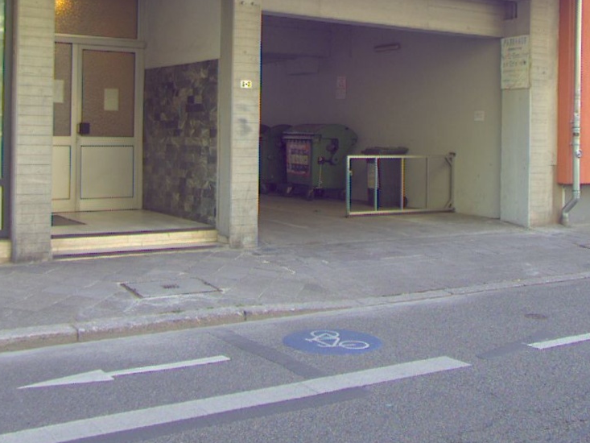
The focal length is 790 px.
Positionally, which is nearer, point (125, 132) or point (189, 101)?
point (189, 101)

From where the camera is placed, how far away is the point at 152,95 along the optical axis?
36.6 feet

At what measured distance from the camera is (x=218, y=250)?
9016mm

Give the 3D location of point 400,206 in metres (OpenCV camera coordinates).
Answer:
(1.74, -0.27, 13.59)

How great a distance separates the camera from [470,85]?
13362 mm

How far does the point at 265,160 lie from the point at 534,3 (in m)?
6.40

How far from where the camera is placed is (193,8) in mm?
9847

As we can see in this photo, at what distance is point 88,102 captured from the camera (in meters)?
10.8

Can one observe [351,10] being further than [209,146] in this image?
Yes

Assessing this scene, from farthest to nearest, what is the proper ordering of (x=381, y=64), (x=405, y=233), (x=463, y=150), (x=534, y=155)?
(x=381, y=64), (x=463, y=150), (x=534, y=155), (x=405, y=233)

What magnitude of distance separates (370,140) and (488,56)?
107 inches

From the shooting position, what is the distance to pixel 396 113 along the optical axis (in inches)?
585

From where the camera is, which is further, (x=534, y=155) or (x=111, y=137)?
(x=534, y=155)

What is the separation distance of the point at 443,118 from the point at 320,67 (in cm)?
366

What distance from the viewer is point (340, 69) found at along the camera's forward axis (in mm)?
16089

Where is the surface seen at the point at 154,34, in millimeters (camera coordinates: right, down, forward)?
(-1972, -2515, 10813)

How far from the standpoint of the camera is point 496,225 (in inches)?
470

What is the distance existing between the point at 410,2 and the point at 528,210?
142 inches

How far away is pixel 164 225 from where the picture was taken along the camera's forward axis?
9263 mm

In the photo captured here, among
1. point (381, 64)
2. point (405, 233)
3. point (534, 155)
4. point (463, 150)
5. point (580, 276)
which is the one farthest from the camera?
point (381, 64)

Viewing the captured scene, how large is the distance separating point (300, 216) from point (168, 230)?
2.80 metres

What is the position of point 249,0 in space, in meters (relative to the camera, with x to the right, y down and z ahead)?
(-0.55, -2.54, 9.27)

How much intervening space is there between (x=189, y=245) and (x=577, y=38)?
7302mm
